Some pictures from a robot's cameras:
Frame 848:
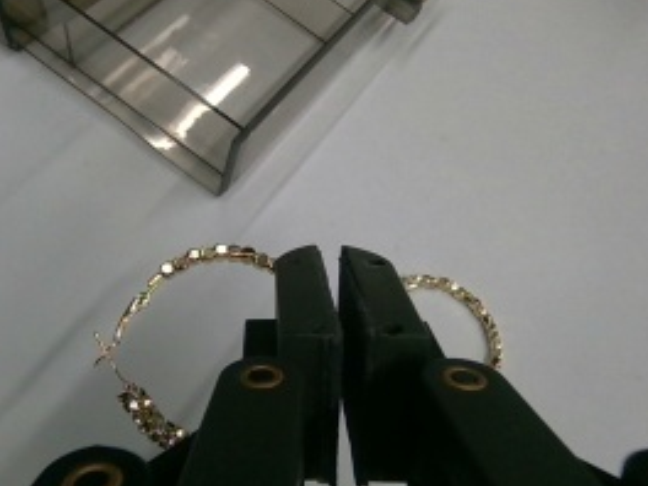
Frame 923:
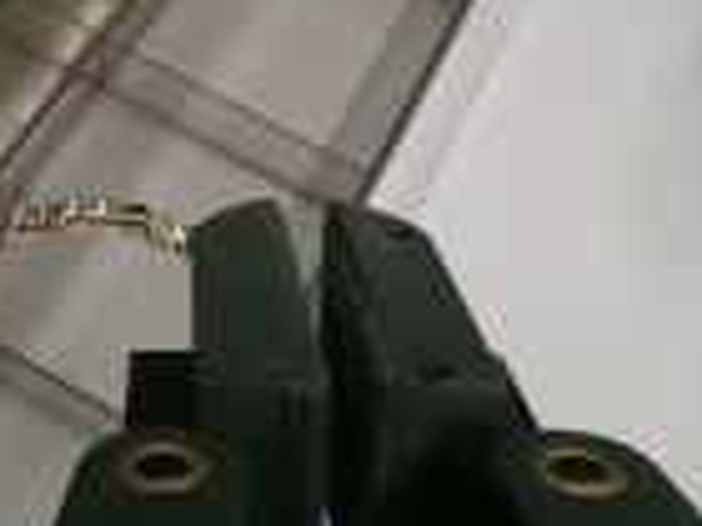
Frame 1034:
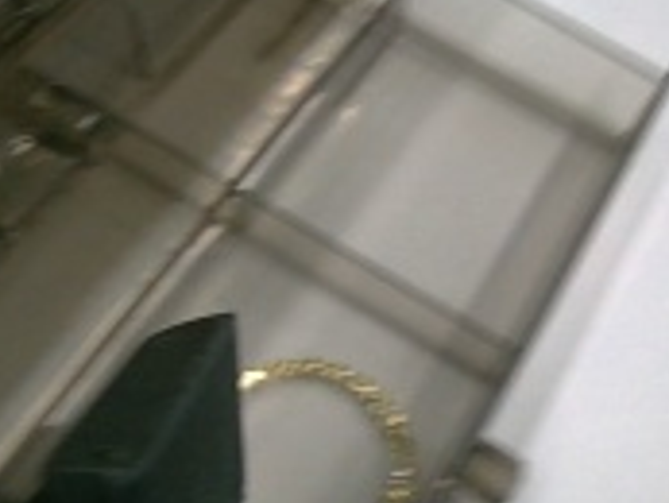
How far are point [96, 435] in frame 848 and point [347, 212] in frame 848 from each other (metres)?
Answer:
0.103 m
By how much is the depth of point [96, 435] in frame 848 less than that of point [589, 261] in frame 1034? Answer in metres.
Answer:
0.062 m
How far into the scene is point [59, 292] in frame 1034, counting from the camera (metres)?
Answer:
0.184 m
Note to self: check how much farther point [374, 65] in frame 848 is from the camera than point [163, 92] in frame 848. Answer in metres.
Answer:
0.062 m
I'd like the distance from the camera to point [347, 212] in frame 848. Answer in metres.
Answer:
0.182 m
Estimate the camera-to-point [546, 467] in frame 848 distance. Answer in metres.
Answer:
0.056 m
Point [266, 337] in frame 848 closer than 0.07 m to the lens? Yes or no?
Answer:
no
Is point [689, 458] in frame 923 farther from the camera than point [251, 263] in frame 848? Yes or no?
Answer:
yes
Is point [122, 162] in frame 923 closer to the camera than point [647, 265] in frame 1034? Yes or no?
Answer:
no
